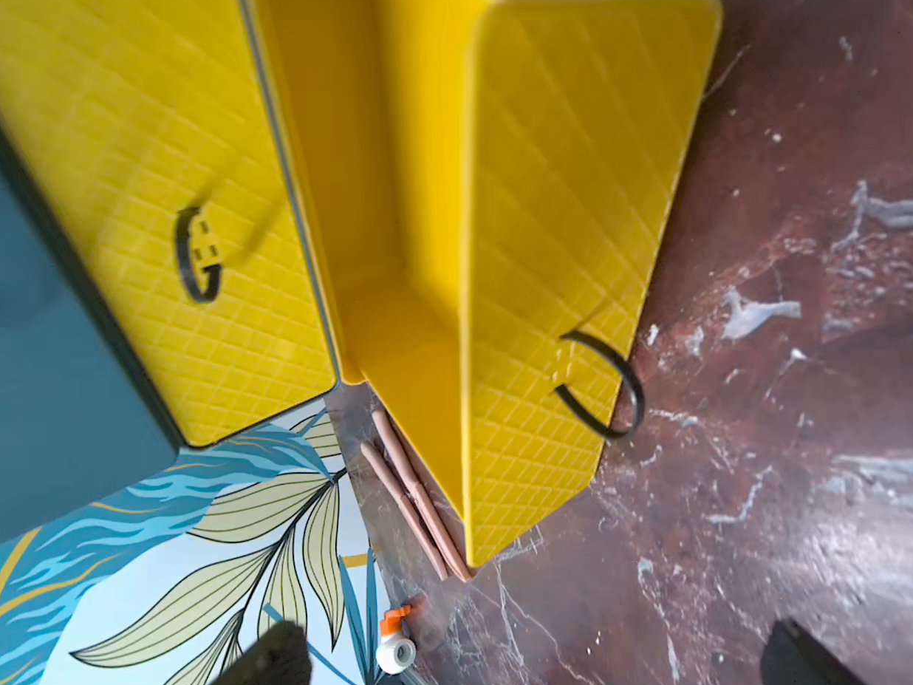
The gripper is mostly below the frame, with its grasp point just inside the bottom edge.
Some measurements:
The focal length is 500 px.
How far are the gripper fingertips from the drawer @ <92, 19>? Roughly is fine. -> 190 millimeters.
